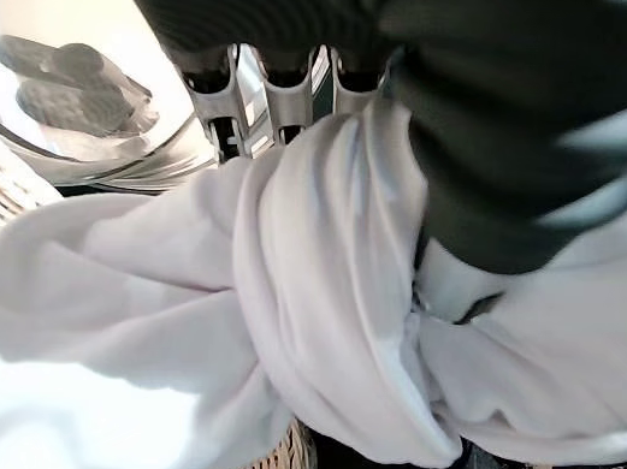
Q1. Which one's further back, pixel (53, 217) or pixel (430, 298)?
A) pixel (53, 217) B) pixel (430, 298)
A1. A)

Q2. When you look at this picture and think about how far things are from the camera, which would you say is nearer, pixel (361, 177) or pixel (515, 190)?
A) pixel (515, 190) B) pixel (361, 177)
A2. A)

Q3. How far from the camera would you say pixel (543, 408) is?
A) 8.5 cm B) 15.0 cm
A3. A)

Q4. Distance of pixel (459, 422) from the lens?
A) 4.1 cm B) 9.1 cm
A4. B)

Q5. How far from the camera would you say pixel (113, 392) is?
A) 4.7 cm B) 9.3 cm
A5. B)

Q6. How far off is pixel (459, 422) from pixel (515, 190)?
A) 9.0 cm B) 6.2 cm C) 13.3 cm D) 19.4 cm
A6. B)

